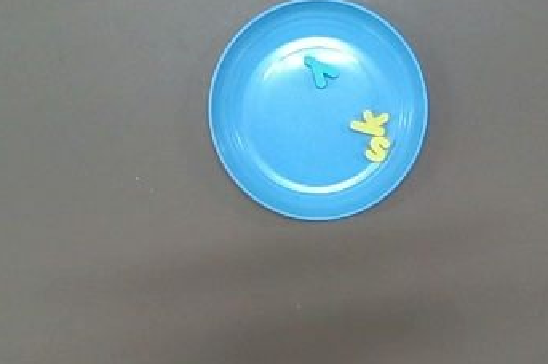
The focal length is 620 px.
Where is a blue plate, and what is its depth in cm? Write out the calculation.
Location: (318, 91)
Opposite edges: (210, 109), (427, 109)
Size in the image = 427 - 210 = 217 px
True size ~ 19.7 cm
Distance = focal length * true size / size in the image = 620 * 19.7 / 217 = 56.3 cm
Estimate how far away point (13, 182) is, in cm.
59.2
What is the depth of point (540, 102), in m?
0.584
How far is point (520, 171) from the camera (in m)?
0.599
